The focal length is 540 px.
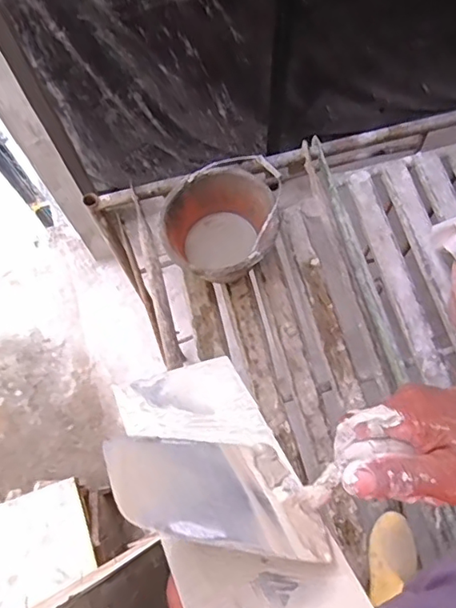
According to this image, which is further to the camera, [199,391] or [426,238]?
[426,238]

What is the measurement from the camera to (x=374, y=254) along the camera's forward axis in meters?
1.447

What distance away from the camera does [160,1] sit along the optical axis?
2522 millimetres

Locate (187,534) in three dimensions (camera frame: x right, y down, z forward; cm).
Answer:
(-2.1, 11.7, 27.6)

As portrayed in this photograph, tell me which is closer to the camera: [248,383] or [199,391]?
[199,391]

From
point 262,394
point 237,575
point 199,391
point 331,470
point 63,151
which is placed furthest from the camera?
point 63,151

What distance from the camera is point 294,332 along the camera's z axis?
1.371 m

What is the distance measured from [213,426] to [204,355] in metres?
0.978

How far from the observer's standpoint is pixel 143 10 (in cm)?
250.7

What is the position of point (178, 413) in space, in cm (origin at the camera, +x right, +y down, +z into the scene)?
(-3.8, 8.2, 41.0)

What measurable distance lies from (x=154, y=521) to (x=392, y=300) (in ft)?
4.009

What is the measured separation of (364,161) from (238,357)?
0.734m

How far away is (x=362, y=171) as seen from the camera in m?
1.527

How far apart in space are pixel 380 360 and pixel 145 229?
2.329 ft

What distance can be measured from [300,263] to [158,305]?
39.1 cm

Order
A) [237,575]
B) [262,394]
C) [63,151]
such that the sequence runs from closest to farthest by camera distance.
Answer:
[237,575]
[262,394]
[63,151]

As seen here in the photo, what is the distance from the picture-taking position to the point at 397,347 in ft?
4.425

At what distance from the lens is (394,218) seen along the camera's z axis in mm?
1477

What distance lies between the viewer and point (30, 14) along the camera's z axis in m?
2.429

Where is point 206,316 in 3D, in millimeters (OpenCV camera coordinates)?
(-55, 32, 1399)

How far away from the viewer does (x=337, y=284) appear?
1423 mm

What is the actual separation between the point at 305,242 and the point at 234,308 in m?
0.265

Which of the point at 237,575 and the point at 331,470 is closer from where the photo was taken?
the point at 237,575
